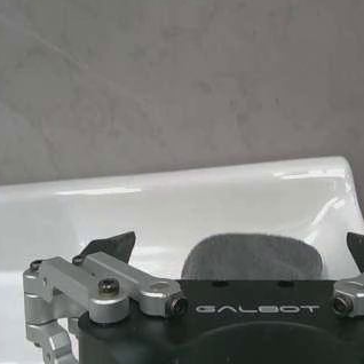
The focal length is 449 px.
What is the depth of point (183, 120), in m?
0.34
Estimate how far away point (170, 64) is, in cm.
32.4
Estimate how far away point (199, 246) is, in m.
0.29
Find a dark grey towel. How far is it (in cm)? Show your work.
Position in the image: (251, 256)
Opposite edges: (186, 256), (321, 256)
Size in pixels = 321 − 186 = 135 px
True size ≈ 8.5 cm
Distance from the camera = focal length × true size / size in pixels = 449 × 8.5 / 135 = 28.3 cm
